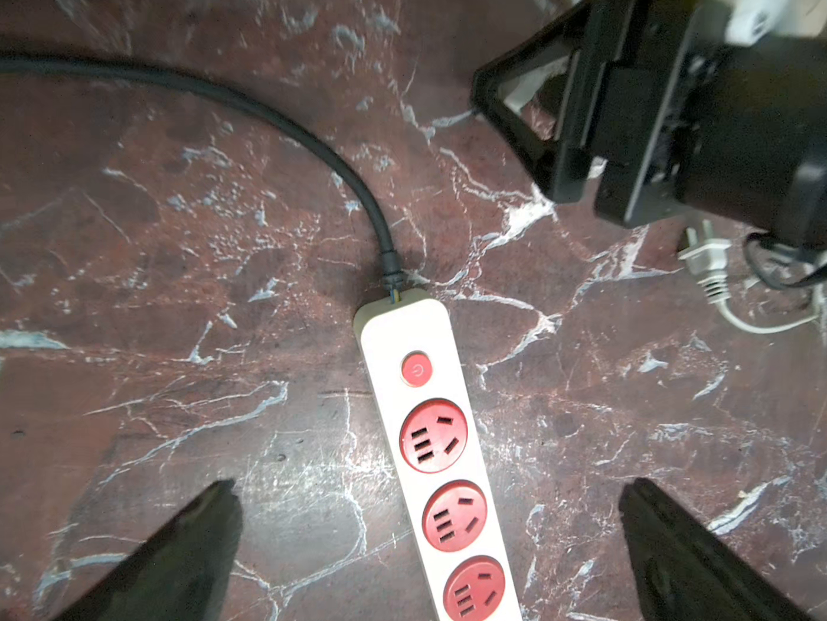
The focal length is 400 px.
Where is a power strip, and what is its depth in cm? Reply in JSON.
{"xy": [404, 335], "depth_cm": 19.1}
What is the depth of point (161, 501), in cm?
18.9
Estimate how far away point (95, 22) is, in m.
0.164
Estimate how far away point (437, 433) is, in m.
0.201
